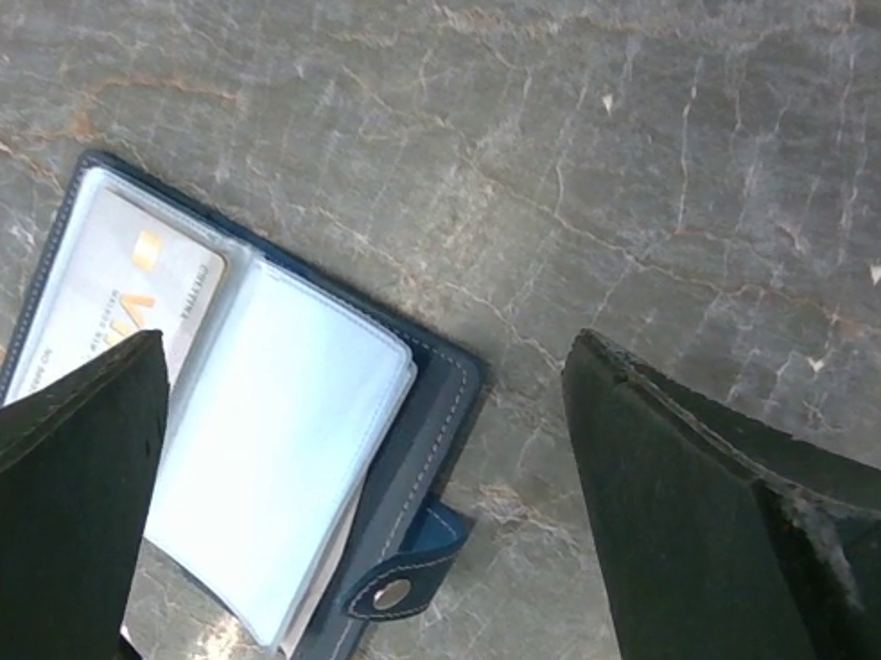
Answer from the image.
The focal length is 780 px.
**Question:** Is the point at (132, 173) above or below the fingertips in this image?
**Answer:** above

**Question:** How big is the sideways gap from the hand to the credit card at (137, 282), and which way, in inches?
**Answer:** 2.8 in left

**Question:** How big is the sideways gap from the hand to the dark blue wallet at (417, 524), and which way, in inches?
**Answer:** 0.5 in right

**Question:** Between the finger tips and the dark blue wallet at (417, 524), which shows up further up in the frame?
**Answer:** the finger tips

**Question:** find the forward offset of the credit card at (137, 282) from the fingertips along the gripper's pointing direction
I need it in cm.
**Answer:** about 6.6 cm

